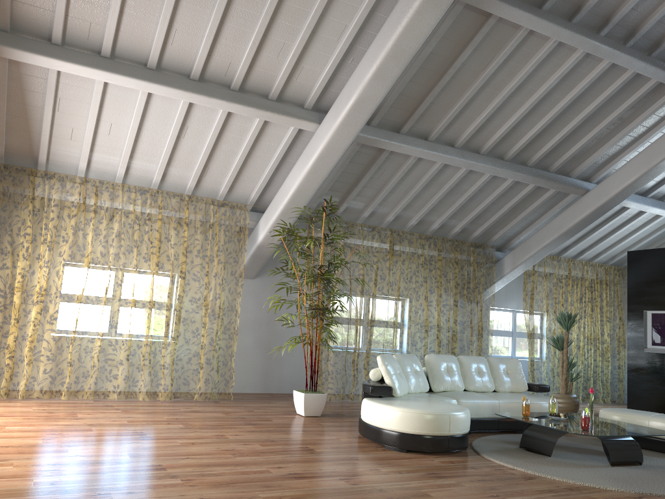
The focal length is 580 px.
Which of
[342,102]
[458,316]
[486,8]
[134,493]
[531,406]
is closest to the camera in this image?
[134,493]

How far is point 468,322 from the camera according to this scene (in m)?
14.3

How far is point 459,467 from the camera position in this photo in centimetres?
453

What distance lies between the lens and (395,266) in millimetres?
13757

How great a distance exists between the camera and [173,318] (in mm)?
12909

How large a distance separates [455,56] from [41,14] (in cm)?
405

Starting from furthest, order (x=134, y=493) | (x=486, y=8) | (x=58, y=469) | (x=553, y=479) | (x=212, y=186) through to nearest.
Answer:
(x=212, y=186) > (x=486, y=8) > (x=553, y=479) > (x=58, y=469) > (x=134, y=493)

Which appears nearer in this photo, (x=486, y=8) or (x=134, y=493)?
(x=134, y=493)

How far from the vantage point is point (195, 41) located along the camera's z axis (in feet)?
18.3

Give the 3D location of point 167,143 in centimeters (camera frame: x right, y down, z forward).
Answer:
(-189, -122, 661)

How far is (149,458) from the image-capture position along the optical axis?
412cm

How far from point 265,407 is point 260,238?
218cm

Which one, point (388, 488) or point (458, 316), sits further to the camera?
point (458, 316)

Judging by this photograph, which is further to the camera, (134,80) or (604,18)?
(604,18)

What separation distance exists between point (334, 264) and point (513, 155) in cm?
300

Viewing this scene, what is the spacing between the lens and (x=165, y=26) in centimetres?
532

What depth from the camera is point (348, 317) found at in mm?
12324

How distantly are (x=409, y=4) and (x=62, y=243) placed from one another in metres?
11.5

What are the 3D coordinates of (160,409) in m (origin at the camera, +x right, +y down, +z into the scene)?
(-1.89, 1.75, 6.30)

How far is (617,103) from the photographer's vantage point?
23.7 ft

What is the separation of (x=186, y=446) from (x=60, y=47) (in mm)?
3751

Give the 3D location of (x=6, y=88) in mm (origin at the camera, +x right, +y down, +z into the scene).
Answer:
(-3200, -1586, 5658)

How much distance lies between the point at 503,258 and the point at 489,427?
4.09 m
